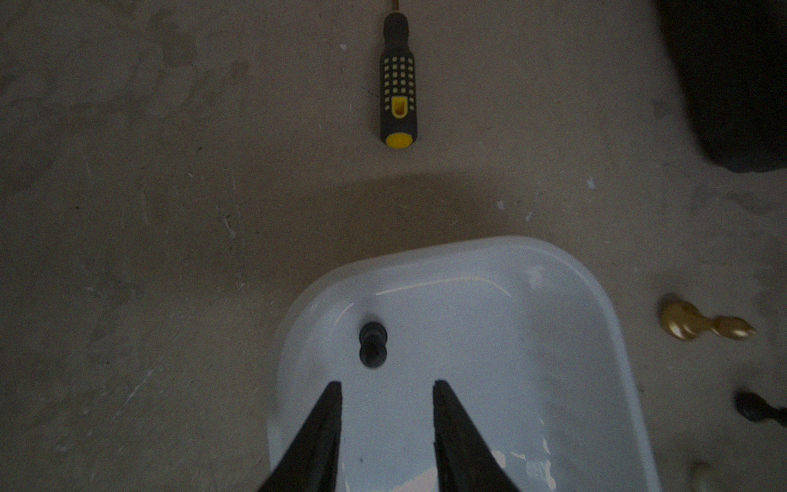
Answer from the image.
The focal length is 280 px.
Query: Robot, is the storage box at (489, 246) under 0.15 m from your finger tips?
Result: Yep
